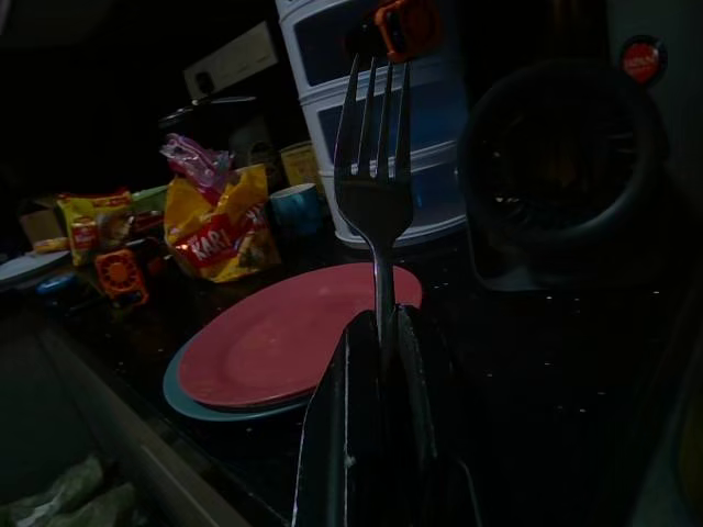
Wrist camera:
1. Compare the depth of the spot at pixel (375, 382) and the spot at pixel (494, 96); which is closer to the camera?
The spot at pixel (375, 382).
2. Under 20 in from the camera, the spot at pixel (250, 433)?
yes
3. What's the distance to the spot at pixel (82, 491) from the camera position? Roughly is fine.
Estimated at 36 in.
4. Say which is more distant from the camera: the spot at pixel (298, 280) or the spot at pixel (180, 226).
The spot at pixel (180, 226).
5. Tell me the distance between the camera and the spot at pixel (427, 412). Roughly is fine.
About 3 in.
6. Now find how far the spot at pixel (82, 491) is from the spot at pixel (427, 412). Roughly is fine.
The distance is about 44 in.
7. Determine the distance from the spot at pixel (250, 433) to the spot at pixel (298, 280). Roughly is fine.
approx 9 in
